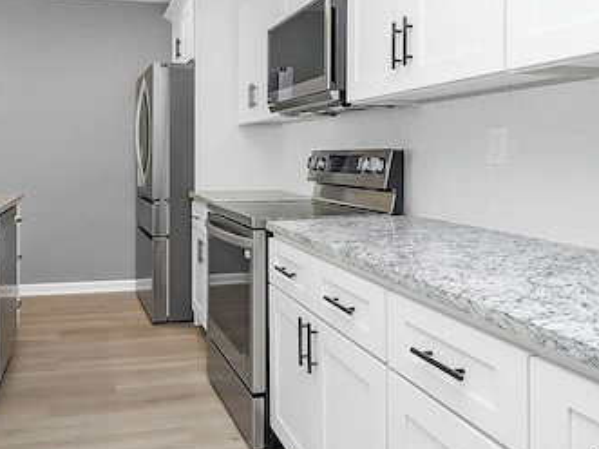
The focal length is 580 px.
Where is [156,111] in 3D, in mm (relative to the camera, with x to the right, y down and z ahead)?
(-911, -718, 3521)

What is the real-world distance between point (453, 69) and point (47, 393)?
223 centimetres

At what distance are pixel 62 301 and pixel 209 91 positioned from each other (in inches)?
78.1

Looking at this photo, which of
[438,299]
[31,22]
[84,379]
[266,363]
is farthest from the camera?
[31,22]

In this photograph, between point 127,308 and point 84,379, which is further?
point 127,308

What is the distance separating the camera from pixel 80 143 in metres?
4.32

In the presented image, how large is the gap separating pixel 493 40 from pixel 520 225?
24.2 inches

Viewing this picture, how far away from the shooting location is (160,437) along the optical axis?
229cm

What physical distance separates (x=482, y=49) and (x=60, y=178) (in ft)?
12.0

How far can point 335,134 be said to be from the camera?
9.72ft

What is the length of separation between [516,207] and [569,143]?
257mm

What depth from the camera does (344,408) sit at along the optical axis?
1596 mm

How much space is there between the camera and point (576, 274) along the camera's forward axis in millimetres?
1288

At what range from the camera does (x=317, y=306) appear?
173cm

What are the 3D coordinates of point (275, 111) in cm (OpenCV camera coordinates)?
(-12, -54, 273)

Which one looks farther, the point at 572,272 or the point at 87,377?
the point at 87,377

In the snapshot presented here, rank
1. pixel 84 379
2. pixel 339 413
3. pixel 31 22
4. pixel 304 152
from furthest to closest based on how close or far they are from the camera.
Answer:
1. pixel 31 22
2. pixel 304 152
3. pixel 84 379
4. pixel 339 413

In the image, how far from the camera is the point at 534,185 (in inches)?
69.6

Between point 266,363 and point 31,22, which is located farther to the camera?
point 31,22

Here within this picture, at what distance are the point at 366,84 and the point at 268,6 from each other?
1198 mm

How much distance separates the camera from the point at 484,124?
1.95 metres

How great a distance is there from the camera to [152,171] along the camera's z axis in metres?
3.63

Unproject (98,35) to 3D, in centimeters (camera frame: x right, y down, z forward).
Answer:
(-158, -149, 425)
